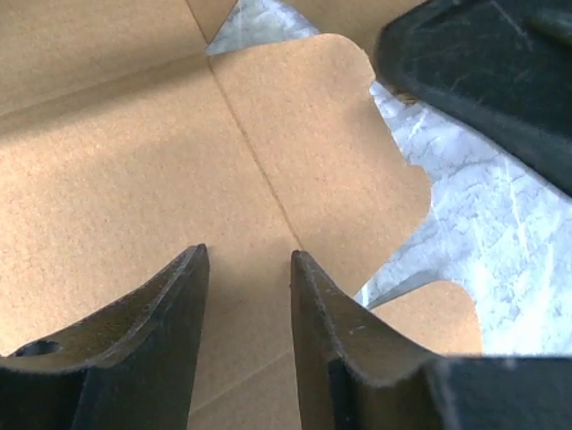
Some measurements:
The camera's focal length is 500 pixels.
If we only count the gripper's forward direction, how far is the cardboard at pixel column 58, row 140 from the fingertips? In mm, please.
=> 25 mm
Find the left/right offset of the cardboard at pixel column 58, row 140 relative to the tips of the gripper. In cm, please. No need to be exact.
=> left by 6 cm
